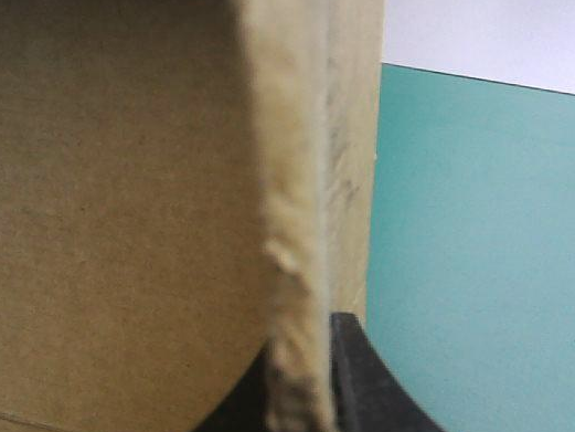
Looking at this photo, what's the depth of pixel (458, 346) (mm)?
Answer: 394 mm
Does pixel (474, 42) lie beyond 300 mm of the camera? (Y/N)
Answer: Y
Is pixel (242, 366) nearer than 300 mm to the camera or not? (Y/N)
Answer: Y
which one closer to camera, pixel (566, 329) or pixel (433, 135)?
Answer: Pixel (566, 329)
Tell me how far into the scene pixel (465, 213) sits, measured from the camera. In mm, please.
Answer: 443 mm
Report the depth value at pixel (442, 387). In mm, please.
Answer: 383 mm
